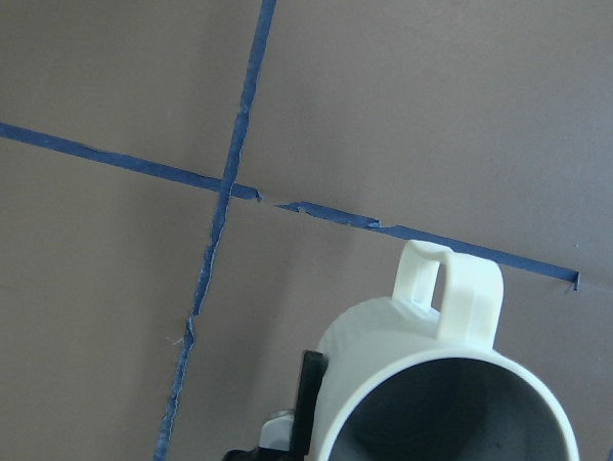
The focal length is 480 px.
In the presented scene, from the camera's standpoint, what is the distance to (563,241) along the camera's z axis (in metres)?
0.40

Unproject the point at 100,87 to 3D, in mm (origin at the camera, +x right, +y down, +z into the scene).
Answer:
(-151, -105, 350)

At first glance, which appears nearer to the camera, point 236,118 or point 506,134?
point 236,118

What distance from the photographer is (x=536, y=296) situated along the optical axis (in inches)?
15.92

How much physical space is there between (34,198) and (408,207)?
0.29 metres

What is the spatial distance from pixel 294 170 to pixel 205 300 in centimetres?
12.4

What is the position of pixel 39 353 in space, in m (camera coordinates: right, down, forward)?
(-0.206, 0.095, 0.364)

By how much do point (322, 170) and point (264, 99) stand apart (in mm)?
70

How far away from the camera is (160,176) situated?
1.184ft

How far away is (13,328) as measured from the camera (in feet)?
1.18

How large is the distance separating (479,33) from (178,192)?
0.872 feet

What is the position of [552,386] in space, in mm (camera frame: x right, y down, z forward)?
(214, 136, 414)

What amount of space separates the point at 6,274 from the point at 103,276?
71 millimetres

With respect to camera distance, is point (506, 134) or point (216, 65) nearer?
point (216, 65)

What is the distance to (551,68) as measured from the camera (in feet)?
1.26

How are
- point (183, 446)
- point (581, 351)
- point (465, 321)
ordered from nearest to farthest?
point (465, 321)
point (183, 446)
point (581, 351)

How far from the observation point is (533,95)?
0.39m

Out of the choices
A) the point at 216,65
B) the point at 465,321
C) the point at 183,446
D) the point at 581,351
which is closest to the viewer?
the point at 465,321

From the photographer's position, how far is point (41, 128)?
34.8 centimetres

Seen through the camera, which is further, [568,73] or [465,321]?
[568,73]

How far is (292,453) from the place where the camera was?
209 mm

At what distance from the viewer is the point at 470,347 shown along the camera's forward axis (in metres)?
0.20

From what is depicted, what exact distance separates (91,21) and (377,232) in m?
0.27
